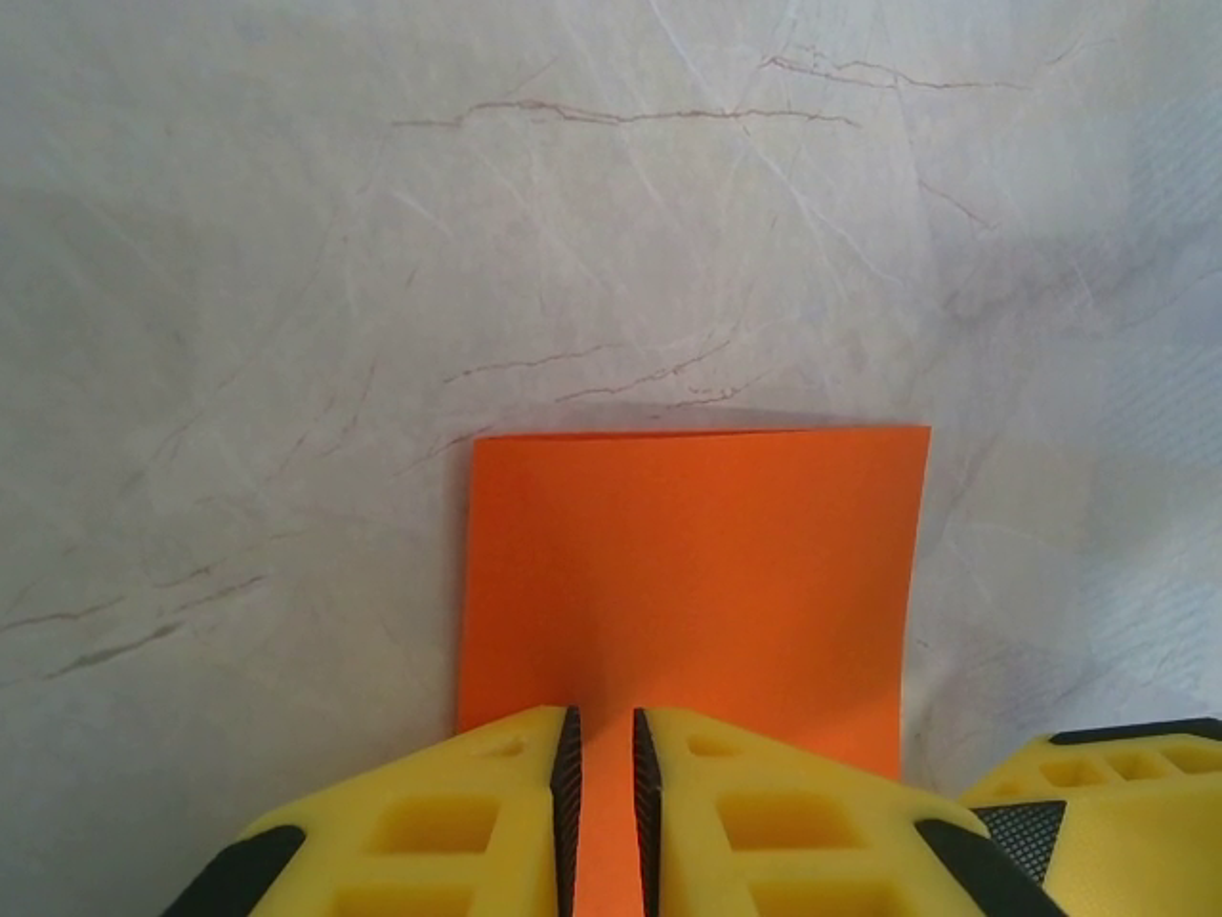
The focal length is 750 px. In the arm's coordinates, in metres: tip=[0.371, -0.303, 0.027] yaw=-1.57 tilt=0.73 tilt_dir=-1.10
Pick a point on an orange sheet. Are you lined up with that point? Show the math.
Orange sheet: pixel (718, 574)
Spot straight below the gripper: (585, 731)
Gap right in the image ≈ 0.023 m
Gap up in the image ≈ 0.017 m
Image right, in the arm's axes = (cos(yaw), sin(yaw)) = (cos(-1.57), sin(-1.57)) = (0.001, -1.000)
Image up, in the arm's axes = (-sin(yaw), cos(yaw)) = (1.000, 0.001)
Move = gap right × image right + gap up × image up = 0.023 × (0.001, -1.000) + 0.017 × (1.000, 0.001) = (0.017, -0.023) m
New position = tip + move = (0.371, -0.303) + (0.017, -0.023) = (0.388, -0.326) m
Length of the move = √(0.017² + (-0.023)²) = 0.029 m
Lined up (within 0.02 m)? 0.029 ≥ 0.02, so no
